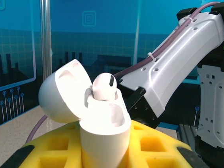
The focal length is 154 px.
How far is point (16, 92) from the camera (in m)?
0.736
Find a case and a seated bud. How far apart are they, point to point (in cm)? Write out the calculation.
Case: at (102, 124), depth ≈ 5.9 cm
Seated bud: at (103, 85), depth ≈ 8.2 cm
Offset in the image plane ≈ 1.3 cm
Depth offset = 8.2 - 5.9 = 2.3 cm
Straight-line distance = sqrt(offset in the image plane^2 + depth offset^2) = sqrt(1.3^2 + 2.3^2) = 2.6 cm
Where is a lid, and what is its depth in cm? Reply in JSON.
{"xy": [61, 97], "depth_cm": 5.5}
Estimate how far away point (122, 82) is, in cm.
22.1
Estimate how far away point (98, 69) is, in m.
0.806
